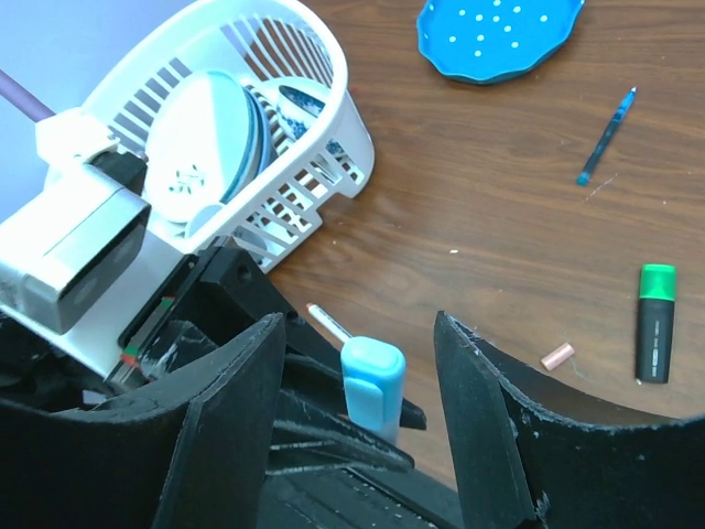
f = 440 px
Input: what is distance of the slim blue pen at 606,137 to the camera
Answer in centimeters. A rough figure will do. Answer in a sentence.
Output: From the viewpoint of this photo, the slim blue pen at 606,137 is 45 centimeters away.
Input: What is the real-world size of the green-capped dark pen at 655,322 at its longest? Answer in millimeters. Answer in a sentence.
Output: The actual length of the green-capped dark pen at 655,322 is close to 105 millimeters.
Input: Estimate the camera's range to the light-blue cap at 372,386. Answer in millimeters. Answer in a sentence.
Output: The light-blue cap at 372,386 lies at roughly 152 millimeters from the camera.
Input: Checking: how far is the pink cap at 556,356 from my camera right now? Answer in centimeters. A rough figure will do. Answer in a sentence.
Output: Seen from the camera, the pink cap at 556,356 lies at a depth of 41 centimeters.
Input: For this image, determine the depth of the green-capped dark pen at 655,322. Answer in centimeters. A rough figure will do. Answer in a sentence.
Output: The depth of the green-capped dark pen at 655,322 is 38 centimeters.
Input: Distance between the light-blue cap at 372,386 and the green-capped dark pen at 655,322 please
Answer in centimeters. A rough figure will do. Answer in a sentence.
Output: In the real scene, the light-blue cap at 372,386 and the green-capped dark pen at 655,322 are separated by 34 centimeters, point to point.
